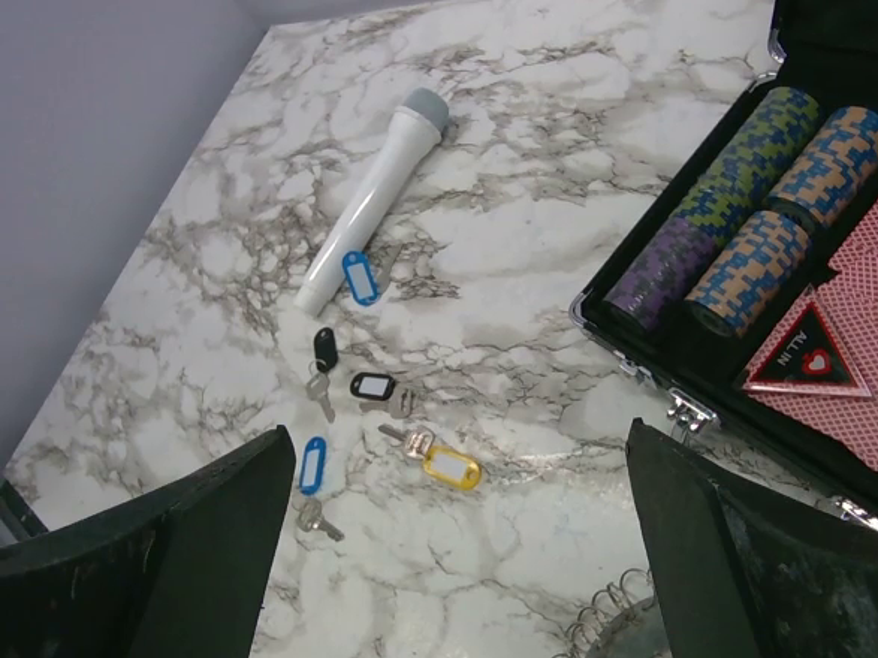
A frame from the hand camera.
- Can you tell me if the blue tag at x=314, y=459 is right or left of the yellow-tagged key in this shot?
- left
- Can you tell me whether moving the gripper 50 millimeters forward would bring its fingertips beyond the yellow-tagged key? (Y/N)
- N
